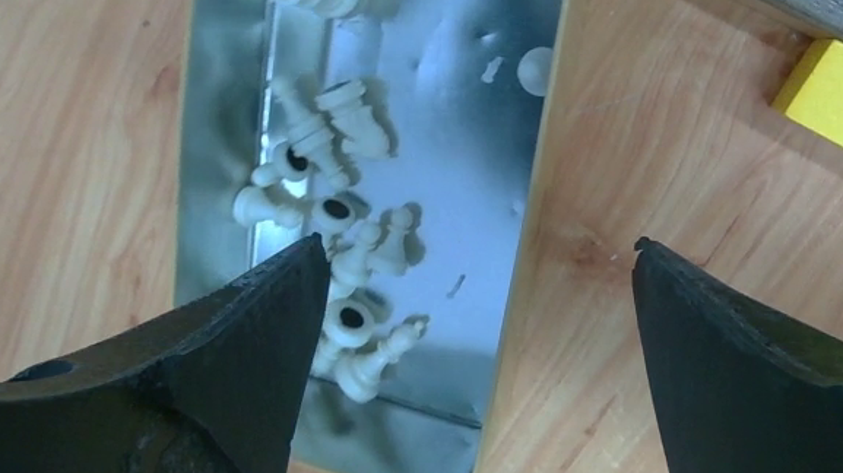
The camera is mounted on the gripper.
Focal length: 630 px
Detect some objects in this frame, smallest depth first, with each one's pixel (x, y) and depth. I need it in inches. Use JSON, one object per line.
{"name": "white chess piece", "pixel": [533, 69], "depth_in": 8.3}
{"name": "white chess piece", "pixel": [309, 135], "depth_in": 8.6}
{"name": "white chess piece", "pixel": [346, 108], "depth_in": 8.6}
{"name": "white chess piece", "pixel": [284, 164], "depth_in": 9.0}
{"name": "white chess piece", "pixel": [349, 270], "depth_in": 9.0}
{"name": "white chess piece", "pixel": [389, 257], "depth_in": 9.0}
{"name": "white chess piece", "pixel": [252, 206], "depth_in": 9.0}
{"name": "white chess piece", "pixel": [332, 216], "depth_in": 9.1}
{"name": "white chess piece", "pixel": [360, 375], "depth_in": 9.1}

